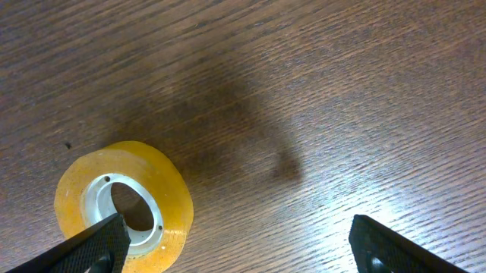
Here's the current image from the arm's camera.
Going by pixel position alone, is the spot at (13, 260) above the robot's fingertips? no
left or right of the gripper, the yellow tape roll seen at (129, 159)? left
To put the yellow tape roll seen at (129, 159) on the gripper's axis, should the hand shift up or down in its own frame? up
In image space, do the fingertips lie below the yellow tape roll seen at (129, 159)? yes
